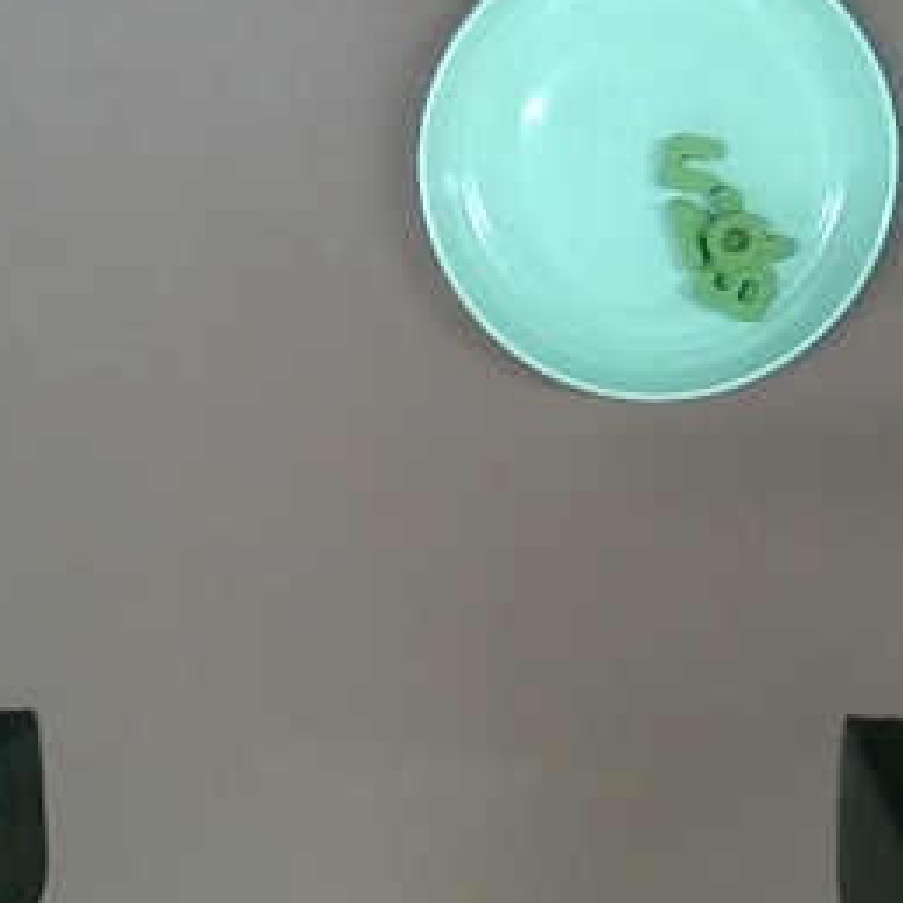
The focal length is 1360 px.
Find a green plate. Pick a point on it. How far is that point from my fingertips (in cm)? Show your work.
Where the fingertips would meet: pixel (440, 794), depth ≈ 16.4 cm
Green plate: pixel (635, 36), depth ≈ 58.0 cm
Forward = object depth - fingertip depth = 58.0 - 16.4 = 41.6 cm
Right of the fingertips ≈ 5.7 cm
Down from the fingertips ≈ -16.7 cm
Distance = √(forward² + right² + down²) = √(41.6² + 5.7² + (-16.7)²) = 45.2 cm
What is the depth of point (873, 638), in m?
0.618
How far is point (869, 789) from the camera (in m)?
0.136
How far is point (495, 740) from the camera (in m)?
0.628
